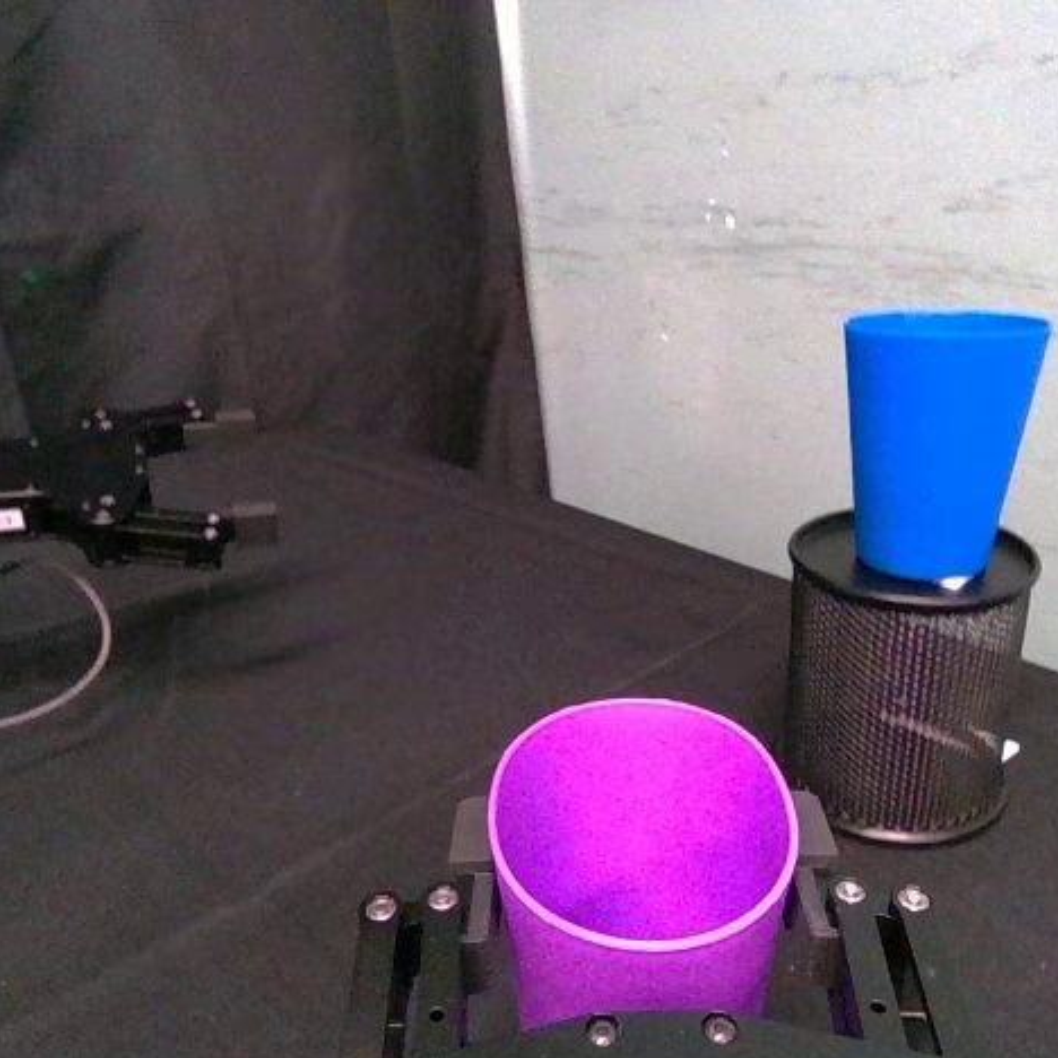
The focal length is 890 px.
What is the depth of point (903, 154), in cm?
67.9
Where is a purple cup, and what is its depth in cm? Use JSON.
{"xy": [643, 880], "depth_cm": 17.5}
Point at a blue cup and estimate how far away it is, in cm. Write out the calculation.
Pixel: (943, 446)
Opposite edges: (851, 449), (1020, 449)
Size in pixels = 1020 - 851 = 169 px
Physical size ~ 5.1 cm
Depth = focal length * physical size / size in pixels = 890 * 5.1 / 169 = 26.9 cm
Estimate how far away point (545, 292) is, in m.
1.062
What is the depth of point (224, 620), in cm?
51.2
